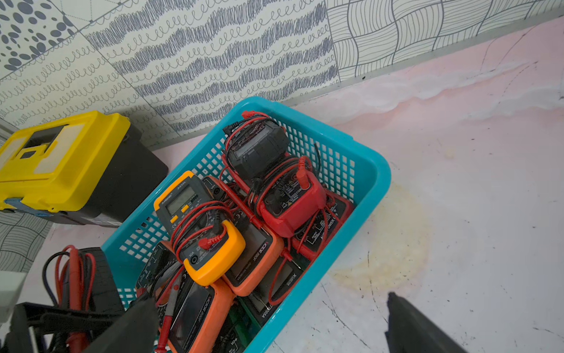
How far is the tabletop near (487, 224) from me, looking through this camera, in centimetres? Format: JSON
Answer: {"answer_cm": 29.0}
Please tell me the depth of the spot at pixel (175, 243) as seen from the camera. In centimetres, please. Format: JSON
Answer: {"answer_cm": 26.9}
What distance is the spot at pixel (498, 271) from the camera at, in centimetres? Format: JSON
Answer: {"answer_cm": 26.7}
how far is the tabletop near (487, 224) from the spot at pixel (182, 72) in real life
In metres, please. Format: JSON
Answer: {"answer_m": 0.533}
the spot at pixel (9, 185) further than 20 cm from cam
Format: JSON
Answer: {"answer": true}
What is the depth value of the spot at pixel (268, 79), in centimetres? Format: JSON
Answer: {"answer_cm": 49.8}
